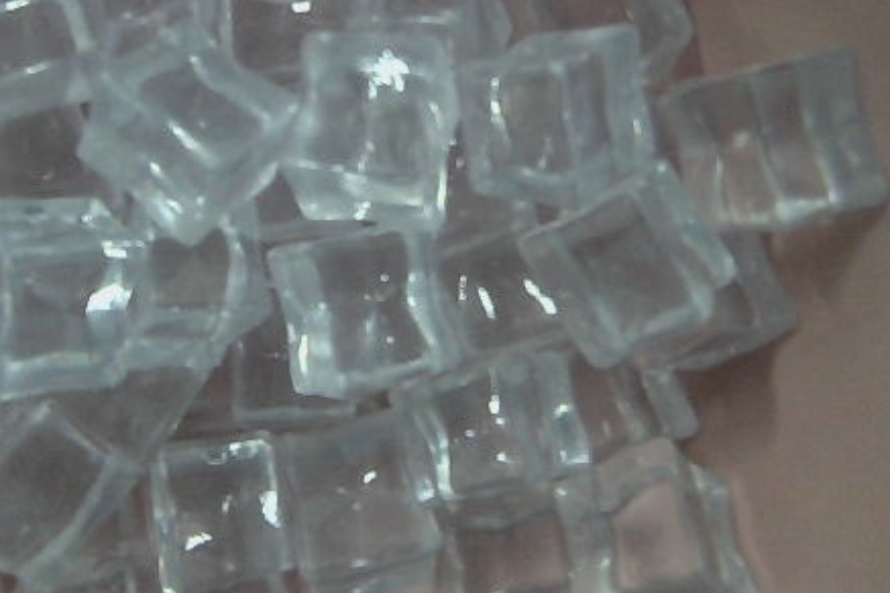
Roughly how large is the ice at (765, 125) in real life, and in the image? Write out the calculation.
Physical span ≈ 2.5 cm
Edge pixels: (750, 69), (793, 229)
Span in pixels = √((793 − 750)² + (229 − 69)²) = 166 px
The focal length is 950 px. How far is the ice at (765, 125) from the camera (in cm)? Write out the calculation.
Distance from the camera = focal length × physical span ÷ span in pixels = 950 × 2.5 ÷ 166 = 14.3 cm
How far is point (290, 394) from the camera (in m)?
0.15
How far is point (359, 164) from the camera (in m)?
0.15
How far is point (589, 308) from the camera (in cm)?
14.7
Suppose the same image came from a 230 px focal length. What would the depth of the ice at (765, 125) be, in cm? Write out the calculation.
Distance from the camera = focal length × physical span ÷ span in pixels = 230 × 2.5 ÷ 166 = 3.5 cm
